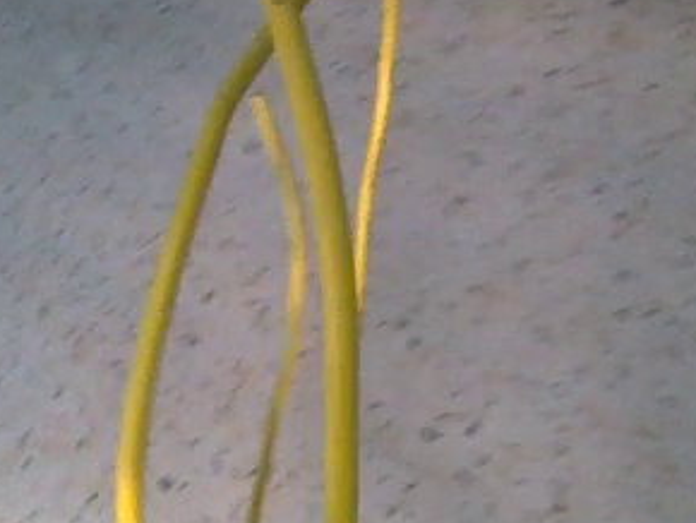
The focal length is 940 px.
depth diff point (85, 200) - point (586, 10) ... 2 in.
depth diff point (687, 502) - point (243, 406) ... -2 in.
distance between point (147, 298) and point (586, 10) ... 5 in.
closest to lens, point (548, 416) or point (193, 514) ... Point (548, 416).
